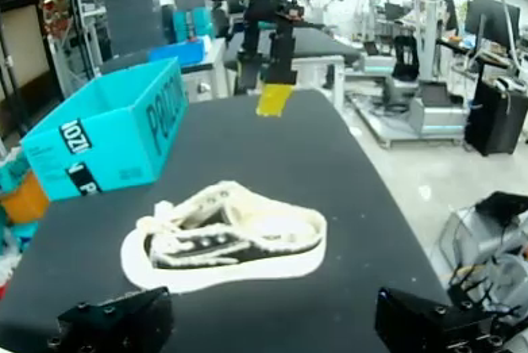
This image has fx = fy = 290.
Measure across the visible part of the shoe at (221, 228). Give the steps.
Actual span ≈ 12.0 cm
Opposite edges: (215, 184), (229, 282)
Apparent span = √((229 - 215)² + (282 - 184)²) = 99 px
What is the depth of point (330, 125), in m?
0.642
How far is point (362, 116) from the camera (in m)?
2.238
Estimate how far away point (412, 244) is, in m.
0.358
